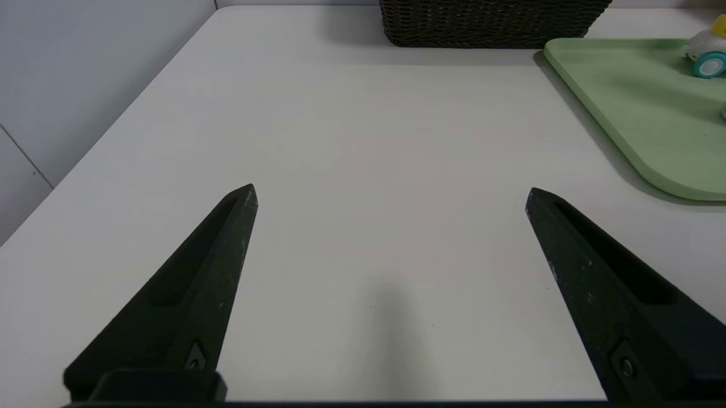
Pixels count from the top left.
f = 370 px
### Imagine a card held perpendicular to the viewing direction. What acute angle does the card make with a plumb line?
Around 45 degrees

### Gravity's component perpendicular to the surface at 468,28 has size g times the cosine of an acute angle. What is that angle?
Around 71 degrees

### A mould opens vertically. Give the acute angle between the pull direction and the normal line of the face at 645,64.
Around 1 degree

